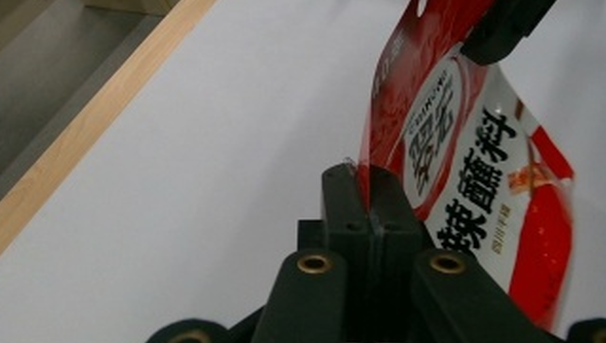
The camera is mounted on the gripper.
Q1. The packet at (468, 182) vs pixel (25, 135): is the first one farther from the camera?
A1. Nope.

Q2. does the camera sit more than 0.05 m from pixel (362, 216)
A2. Yep.

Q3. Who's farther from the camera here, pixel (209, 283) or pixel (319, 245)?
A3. Pixel (209, 283).

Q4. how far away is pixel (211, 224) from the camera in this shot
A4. 0.327 m.

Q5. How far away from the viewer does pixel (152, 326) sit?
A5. 0.293 m.

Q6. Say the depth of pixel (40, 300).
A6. 0.331 m.

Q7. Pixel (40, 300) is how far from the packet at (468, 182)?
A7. 0.335 m.

